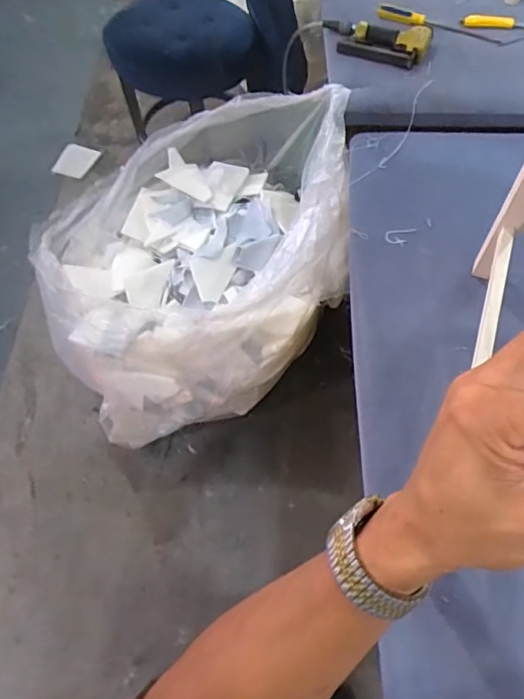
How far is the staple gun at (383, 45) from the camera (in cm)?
114.3
